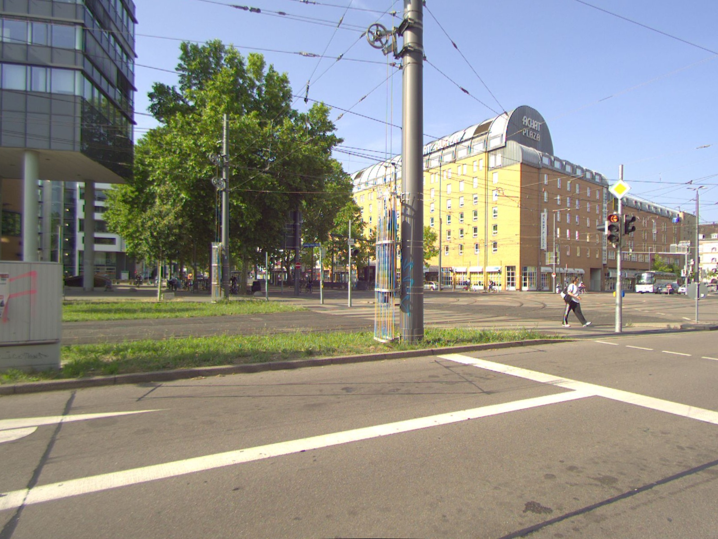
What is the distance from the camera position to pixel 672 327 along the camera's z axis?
41.8 feet

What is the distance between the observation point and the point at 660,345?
8997mm

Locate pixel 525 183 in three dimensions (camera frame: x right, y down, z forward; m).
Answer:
(26.45, -13.07, 69.42)

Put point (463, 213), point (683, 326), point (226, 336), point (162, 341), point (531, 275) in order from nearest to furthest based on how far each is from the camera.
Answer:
1. point (162, 341)
2. point (226, 336)
3. point (683, 326)
4. point (531, 275)
5. point (463, 213)

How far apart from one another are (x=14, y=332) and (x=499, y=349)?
772 cm

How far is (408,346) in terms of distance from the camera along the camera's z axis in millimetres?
7907

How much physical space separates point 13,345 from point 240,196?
30.6 m

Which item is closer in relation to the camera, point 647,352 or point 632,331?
point 647,352

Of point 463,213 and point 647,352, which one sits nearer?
point 647,352

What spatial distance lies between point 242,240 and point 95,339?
27.8 metres

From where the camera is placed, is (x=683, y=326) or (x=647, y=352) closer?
(x=647, y=352)

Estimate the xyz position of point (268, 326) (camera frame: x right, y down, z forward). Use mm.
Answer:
(-2738, 1661, 13543)

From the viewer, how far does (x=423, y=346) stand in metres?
8.20

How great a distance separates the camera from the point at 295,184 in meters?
36.0

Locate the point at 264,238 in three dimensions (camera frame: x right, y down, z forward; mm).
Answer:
(-8391, -2632, 39981)

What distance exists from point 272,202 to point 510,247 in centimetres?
4566

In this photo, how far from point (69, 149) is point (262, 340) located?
31.0 metres

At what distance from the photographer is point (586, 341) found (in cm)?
941

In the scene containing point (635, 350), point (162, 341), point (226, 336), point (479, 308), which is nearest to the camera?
point (635, 350)

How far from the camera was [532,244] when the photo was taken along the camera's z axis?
70.7 m

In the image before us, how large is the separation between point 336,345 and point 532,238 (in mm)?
69036

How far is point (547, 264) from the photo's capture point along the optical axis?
240 feet

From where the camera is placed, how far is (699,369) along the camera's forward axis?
272 inches
